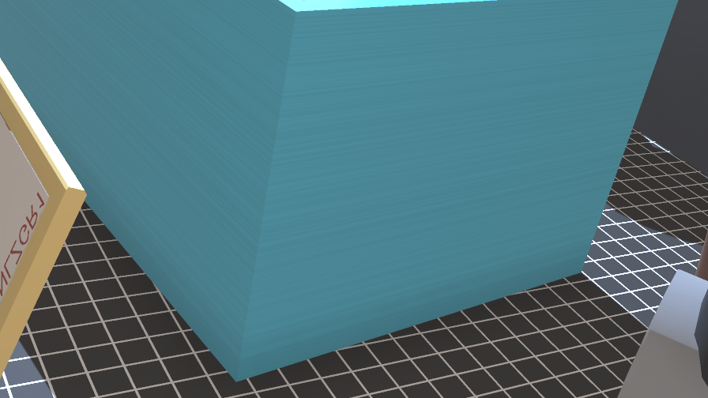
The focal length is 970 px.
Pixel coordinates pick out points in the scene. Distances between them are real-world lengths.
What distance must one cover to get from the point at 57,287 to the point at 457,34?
28.6cm

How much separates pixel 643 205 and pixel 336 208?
0.414 meters

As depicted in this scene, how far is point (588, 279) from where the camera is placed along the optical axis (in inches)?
28.22

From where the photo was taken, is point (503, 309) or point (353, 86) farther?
point (503, 309)

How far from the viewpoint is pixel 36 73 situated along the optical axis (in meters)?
0.718

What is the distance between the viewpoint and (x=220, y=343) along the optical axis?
554 mm

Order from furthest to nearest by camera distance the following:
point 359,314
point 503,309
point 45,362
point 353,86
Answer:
point 503,309 → point 359,314 → point 45,362 → point 353,86

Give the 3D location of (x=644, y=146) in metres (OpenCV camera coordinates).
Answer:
(0.290, -0.052, 0.964)

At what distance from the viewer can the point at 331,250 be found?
540 millimetres

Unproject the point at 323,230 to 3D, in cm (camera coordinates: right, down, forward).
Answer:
(-1.7, 1.7, 52.7)

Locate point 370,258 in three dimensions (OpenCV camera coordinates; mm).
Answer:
(10, 35, 564)

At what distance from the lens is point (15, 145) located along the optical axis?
372 millimetres

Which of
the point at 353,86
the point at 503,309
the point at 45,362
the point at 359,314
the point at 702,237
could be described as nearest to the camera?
the point at 353,86

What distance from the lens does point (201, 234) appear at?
550 millimetres

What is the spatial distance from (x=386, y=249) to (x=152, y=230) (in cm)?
14.9

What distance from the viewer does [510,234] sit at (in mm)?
641

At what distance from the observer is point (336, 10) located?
0.456m

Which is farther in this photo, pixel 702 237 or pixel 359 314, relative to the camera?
pixel 702 237

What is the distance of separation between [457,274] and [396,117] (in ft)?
0.493

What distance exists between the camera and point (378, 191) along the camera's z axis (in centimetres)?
53.8

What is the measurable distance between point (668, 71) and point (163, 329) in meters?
0.908

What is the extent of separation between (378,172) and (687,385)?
0.224m
